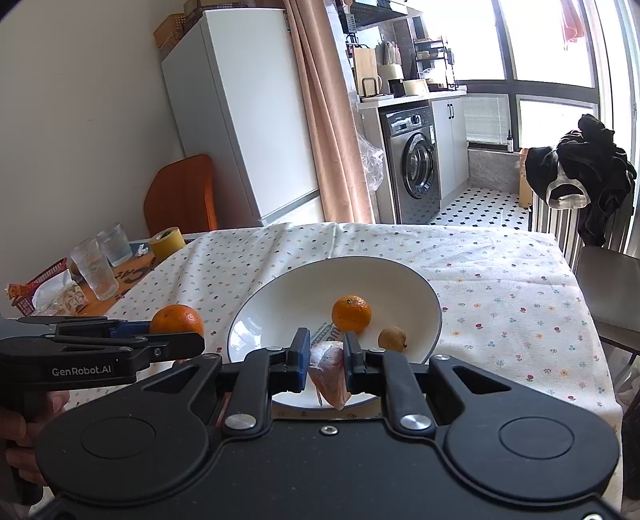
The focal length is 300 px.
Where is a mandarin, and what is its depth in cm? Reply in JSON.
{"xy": [351, 314], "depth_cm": 28.5}
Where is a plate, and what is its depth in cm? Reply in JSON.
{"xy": [280, 296], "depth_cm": 34.8}
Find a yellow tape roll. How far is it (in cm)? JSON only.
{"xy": [167, 242], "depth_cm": 58.5}
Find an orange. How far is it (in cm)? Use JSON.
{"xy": [177, 319], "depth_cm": 19.6}
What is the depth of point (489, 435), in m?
0.047
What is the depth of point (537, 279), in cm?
30.1
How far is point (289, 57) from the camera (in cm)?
101.7
